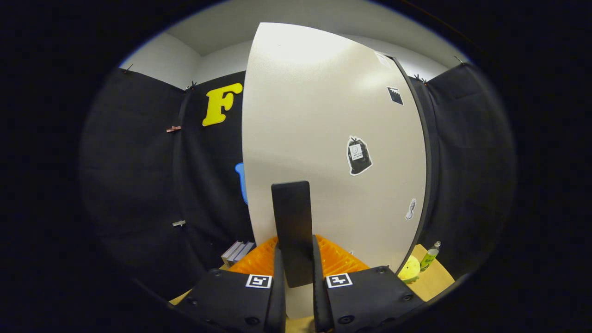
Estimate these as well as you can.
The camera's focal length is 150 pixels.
What's the straight distance from the spot at pixel x=229, y=121 over to the dark upright handle located at x=292, y=231?
1: 0.806 metres
2: 1.274 metres
Answer:
1: 0.806 metres
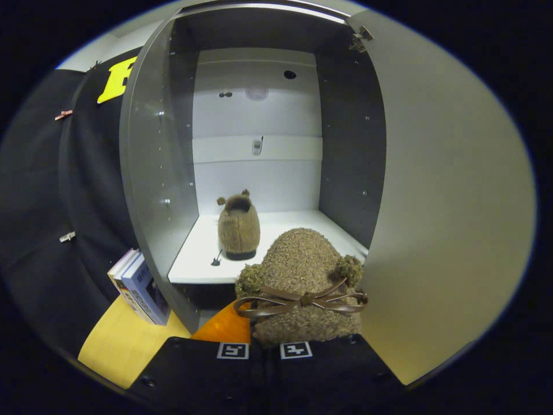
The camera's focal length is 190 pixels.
What's the straight distance from the spot at pixel x=300, y=162 over to the white shelf located at x=191, y=259?
1: 0.174 metres
2: 0.381 metres
Answer:
2: 0.381 metres
